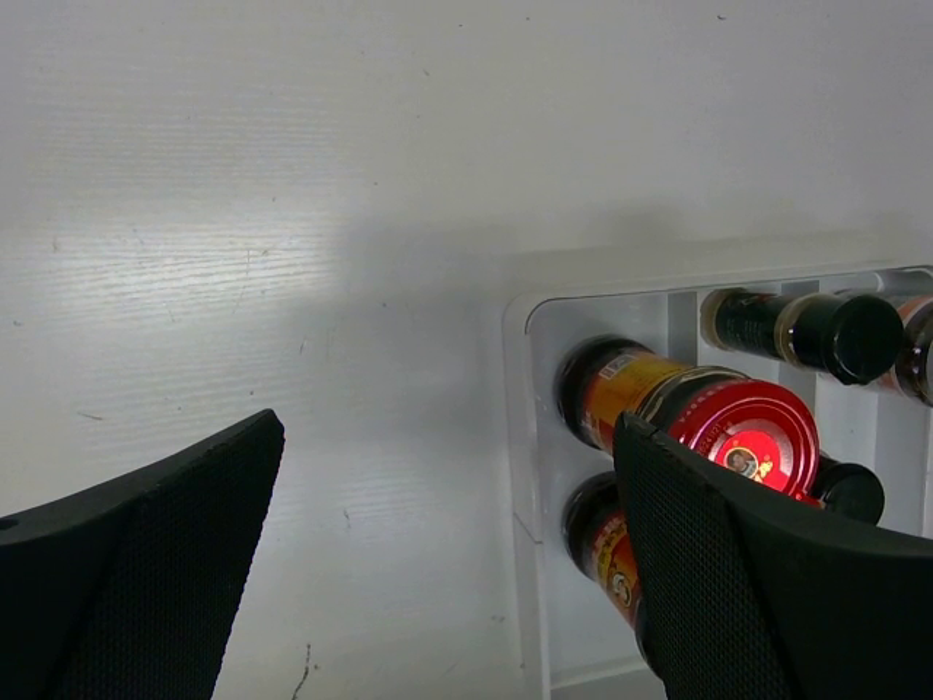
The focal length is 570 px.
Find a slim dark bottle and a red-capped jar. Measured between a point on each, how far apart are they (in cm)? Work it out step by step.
Slim dark bottle: pixel (843, 336), depth ≈ 25.6 cm
Red-capped jar: pixel (747, 423), depth ≈ 21.5 cm
Difference in the image plane ≈ 7.3 cm
Depth difference = 25.6 - 21.5 = 4.1 cm
Total distance = √(difference in the image plane² + depth difference²) = √(7.3² + 4.1²) = 8.4 cm
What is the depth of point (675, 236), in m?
0.35
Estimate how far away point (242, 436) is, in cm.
12.3
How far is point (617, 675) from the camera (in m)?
0.39
